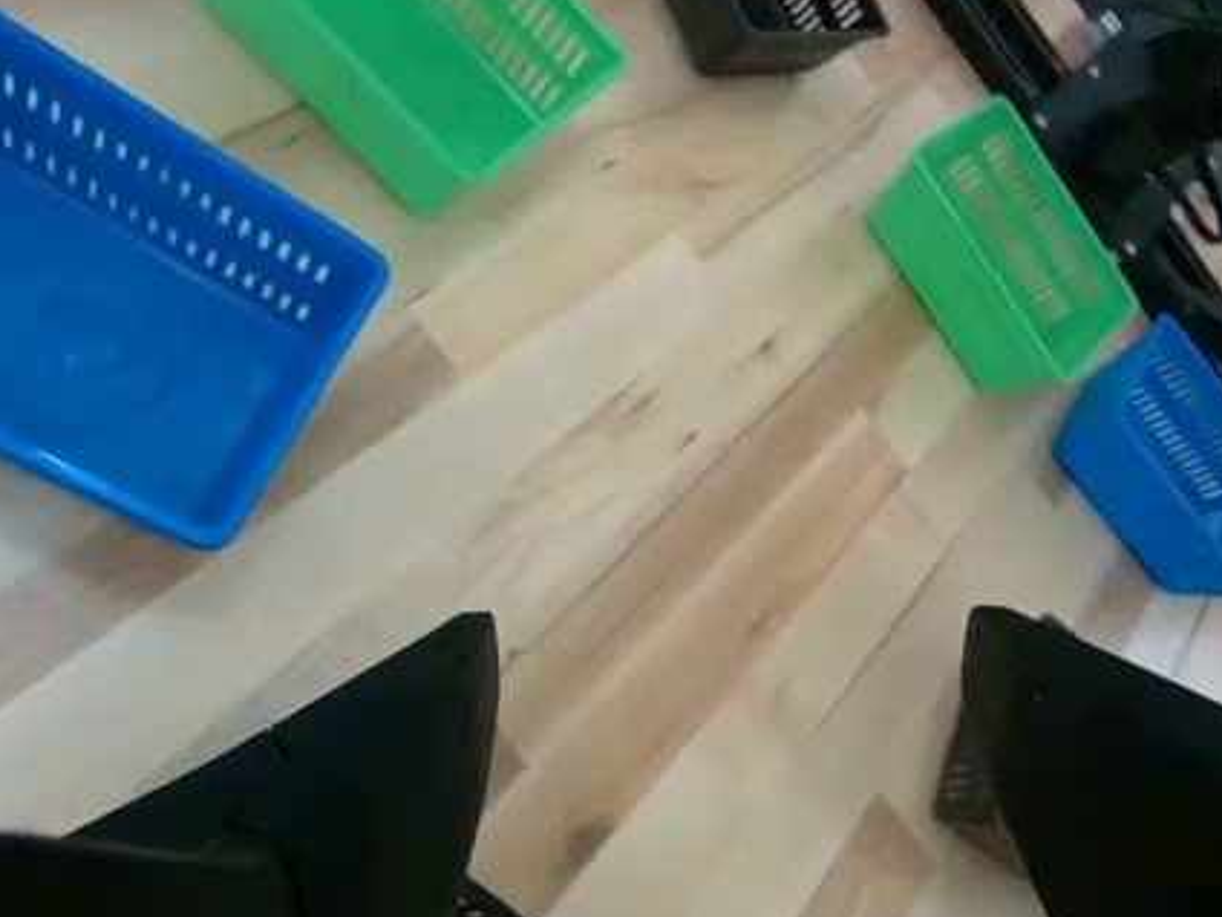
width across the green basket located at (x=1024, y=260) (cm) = 16
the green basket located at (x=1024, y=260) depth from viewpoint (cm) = 60
